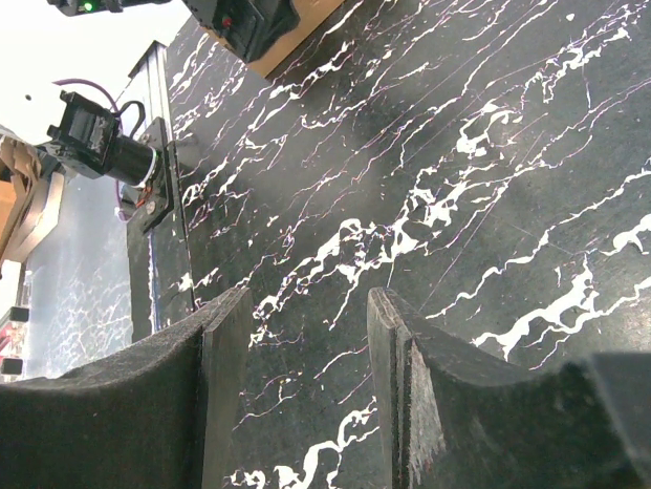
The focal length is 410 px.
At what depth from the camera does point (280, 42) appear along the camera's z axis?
0.455 metres

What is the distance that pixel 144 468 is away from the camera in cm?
7.1

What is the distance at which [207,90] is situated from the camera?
1.900 ft

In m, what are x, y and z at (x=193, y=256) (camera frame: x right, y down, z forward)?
(-0.152, 0.014, 0.477)

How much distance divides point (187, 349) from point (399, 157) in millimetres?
270

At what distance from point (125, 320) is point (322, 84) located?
0.387 metres

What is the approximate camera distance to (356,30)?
0.408 meters

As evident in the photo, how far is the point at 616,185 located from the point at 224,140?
0.413 meters

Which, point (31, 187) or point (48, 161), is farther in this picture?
point (48, 161)

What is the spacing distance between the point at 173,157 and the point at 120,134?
7.4 cm

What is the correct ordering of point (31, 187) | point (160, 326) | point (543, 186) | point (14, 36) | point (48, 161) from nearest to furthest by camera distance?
point (543, 186)
point (160, 326)
point (14, 36)
point (31, 187)
point (48, 161)

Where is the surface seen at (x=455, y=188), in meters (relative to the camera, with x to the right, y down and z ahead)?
(0.091, -0.039, 0.288)

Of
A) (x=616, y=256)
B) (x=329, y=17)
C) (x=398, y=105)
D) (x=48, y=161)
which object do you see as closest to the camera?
(x=616, y=256)

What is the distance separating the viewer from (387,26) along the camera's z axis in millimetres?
382

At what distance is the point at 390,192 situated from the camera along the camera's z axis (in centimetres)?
32.3

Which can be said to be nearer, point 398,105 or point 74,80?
point 398,105

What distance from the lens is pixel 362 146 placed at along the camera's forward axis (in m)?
0.357

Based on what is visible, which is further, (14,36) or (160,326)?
(14,36)

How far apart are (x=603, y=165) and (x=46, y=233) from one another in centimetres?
98.1

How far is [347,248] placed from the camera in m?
0.334

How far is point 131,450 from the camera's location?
0.066m

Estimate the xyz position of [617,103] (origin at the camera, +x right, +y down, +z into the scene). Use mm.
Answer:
(170, -82, 237)

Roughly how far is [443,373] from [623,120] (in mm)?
242
